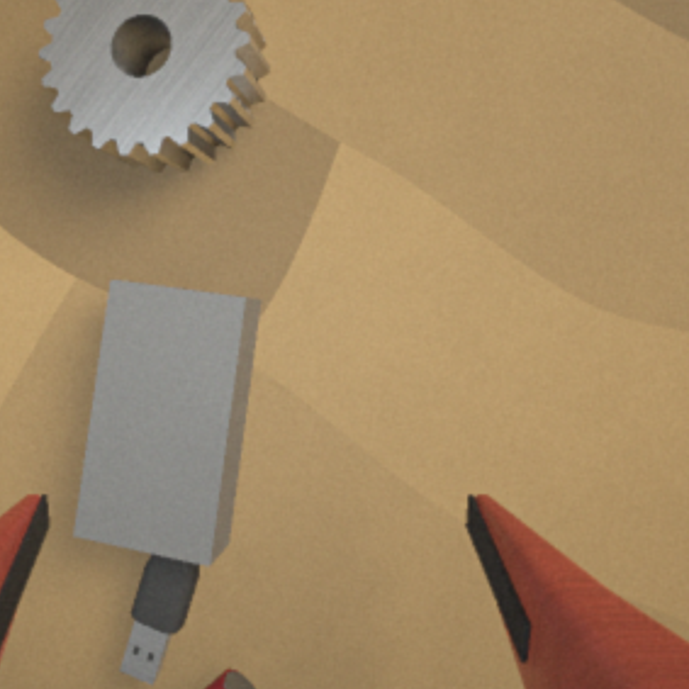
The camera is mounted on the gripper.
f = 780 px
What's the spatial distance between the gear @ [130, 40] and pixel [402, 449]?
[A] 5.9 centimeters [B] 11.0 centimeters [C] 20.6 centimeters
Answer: [B]
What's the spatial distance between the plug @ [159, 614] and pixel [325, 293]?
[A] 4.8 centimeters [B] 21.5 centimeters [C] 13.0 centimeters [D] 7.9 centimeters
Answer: [D]
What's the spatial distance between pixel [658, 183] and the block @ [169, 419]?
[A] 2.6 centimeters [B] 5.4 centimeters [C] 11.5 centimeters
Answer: [C]
